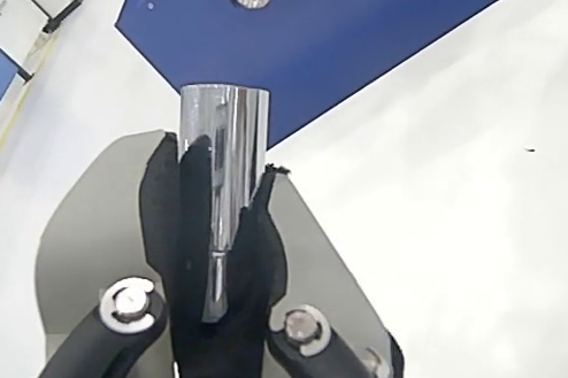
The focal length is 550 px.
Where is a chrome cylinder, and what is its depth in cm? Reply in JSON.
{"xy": [221, 115], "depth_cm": 11.4}
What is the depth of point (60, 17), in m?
6.74
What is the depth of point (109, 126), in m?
3.05
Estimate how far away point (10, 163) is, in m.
3.94
